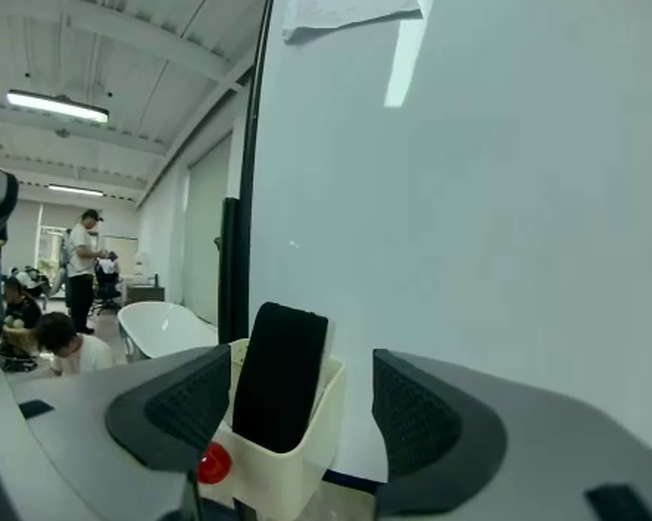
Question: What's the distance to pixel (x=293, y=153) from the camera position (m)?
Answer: Roughly 0.230m.

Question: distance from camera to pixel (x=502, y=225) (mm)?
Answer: Roughly 160mm.

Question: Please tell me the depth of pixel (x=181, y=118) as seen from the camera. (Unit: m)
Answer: Roughly 2.145m.

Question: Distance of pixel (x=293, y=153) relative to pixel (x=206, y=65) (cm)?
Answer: Roughly 212.8cm.

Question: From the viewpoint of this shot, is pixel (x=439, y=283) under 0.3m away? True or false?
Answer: True.

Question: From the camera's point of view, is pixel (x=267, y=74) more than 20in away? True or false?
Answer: False.

